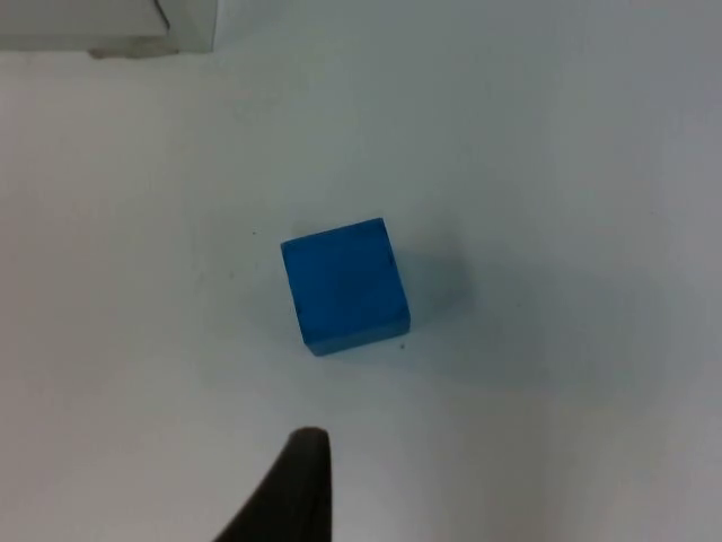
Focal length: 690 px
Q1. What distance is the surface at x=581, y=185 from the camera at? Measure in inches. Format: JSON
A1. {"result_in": 14.2}

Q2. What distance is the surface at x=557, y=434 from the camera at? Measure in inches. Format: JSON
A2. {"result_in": 13.1}

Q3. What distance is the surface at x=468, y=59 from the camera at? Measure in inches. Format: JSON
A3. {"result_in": 15.0}

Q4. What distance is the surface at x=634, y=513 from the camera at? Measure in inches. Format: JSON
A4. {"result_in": 12.7}

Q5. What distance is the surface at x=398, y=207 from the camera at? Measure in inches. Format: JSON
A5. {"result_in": 14.3}

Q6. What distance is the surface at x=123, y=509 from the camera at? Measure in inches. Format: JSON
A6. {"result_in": 13.2}

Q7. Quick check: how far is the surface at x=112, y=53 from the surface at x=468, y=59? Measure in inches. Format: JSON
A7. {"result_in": 7.9}

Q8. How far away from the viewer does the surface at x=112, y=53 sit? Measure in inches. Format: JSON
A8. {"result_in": 15.5}

